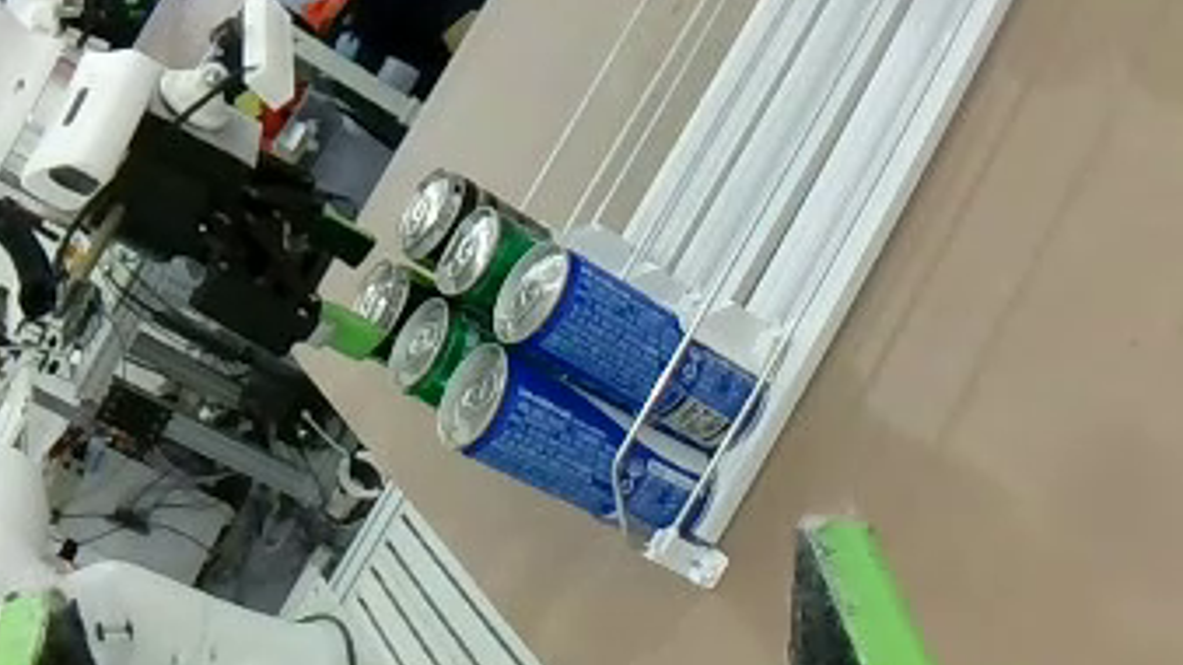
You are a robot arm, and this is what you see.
the blue can @ (614, 337) width: 5.0 cm
the blue can @ (614, 337) length estimate: 13.7 cm
